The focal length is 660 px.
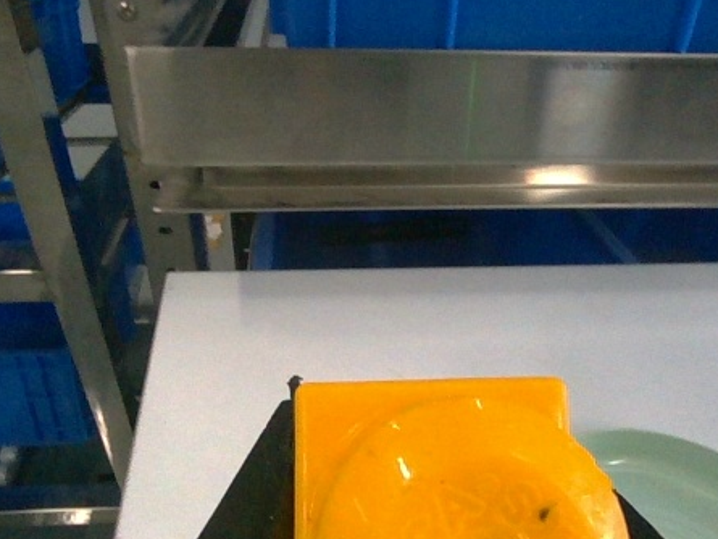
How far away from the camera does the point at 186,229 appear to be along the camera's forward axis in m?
0.547

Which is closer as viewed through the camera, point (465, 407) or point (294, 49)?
point (465, 407)

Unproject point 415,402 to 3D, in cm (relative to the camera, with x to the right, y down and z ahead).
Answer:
(0.6, 1.5, 7.1)

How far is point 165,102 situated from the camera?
13.87 inches

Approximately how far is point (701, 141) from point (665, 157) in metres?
0.021

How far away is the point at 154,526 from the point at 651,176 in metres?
0.354

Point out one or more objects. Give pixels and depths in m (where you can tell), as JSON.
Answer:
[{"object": "white table", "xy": [491, 325], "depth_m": 0.456}, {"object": "yellow block", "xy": [459, 517], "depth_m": 0.063}, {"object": "steel rail", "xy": [491, 121]}]

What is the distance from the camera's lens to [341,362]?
422mm

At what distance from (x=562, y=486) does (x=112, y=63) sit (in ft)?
1.456

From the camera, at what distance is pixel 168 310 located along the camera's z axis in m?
0.462

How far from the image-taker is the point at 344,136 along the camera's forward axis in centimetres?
36.6

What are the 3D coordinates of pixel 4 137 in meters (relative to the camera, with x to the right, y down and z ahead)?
(-0.259, -0.096, 0.469)

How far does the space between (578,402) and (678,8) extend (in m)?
0.231

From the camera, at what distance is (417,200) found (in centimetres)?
40.4

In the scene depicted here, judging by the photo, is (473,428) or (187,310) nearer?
(473,428)

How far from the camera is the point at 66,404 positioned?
2.816ft

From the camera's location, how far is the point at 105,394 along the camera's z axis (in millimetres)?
676
